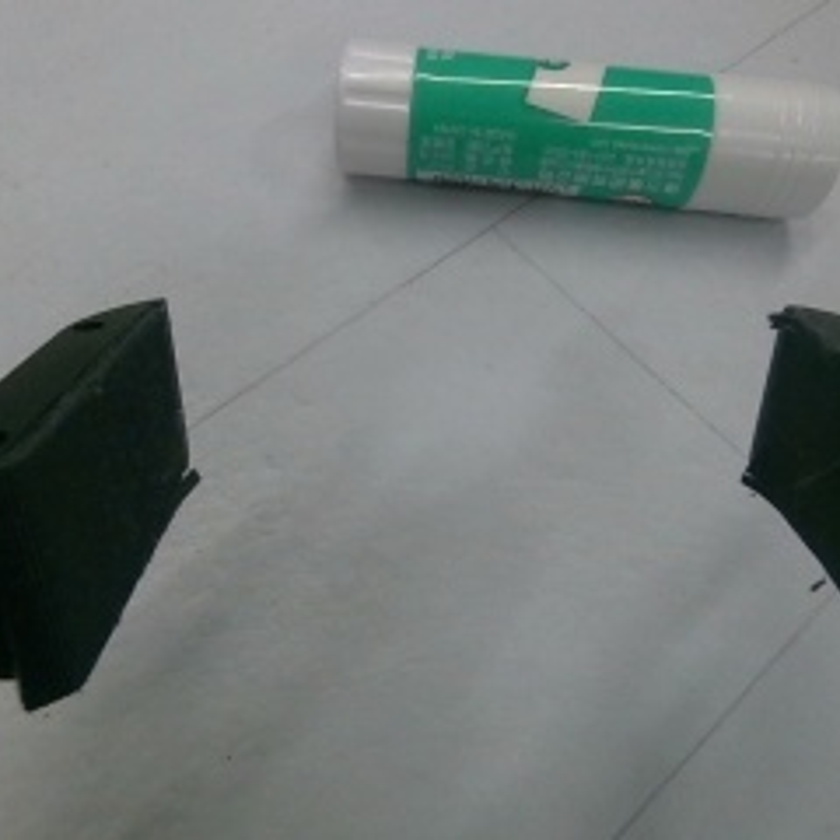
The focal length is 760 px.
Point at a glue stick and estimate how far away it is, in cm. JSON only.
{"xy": [680, 141], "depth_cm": 14.0}
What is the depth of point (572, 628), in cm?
12.1
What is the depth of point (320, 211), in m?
0.156
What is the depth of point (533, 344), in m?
0.144
